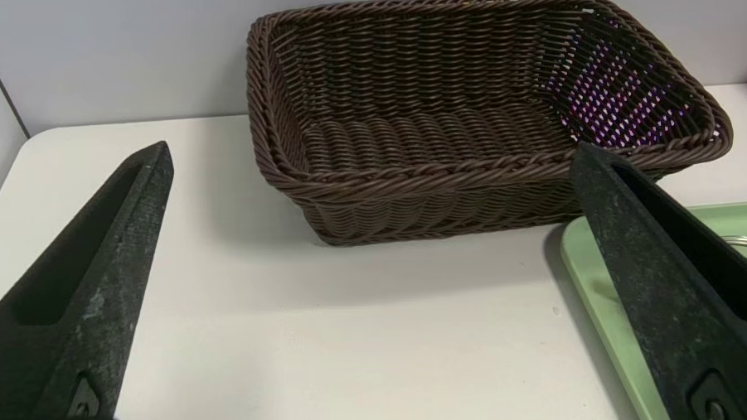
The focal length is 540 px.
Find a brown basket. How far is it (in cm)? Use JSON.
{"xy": [460, 176], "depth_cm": 30.0}
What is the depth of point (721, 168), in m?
0.437
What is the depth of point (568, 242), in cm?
37.2
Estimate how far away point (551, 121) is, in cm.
47.1
